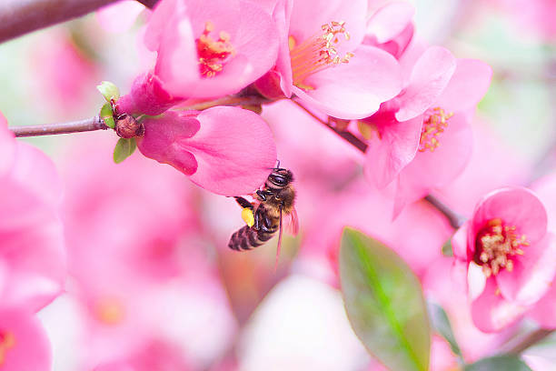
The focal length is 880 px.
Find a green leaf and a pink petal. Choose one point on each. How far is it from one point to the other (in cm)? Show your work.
Green leaf: pixel (443, 326), depth: about 15.8 cm
Pink petal: pixel (354, 85), depth: about 13.9 cm
Offset in the image plane: about 4.5 cm
Depth offset = 15.8 - 13.9 = 1.9 cm
Distance = sqrt(offset in the image plane^2 + depth offset^2) = sqrt(4.5^2 + 1.9^2) = 4.9 cm
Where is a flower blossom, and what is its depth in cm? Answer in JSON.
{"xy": [424, 125], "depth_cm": 15.2}
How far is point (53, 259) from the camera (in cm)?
12.2
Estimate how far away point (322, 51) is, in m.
0.143
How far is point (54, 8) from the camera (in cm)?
11.6
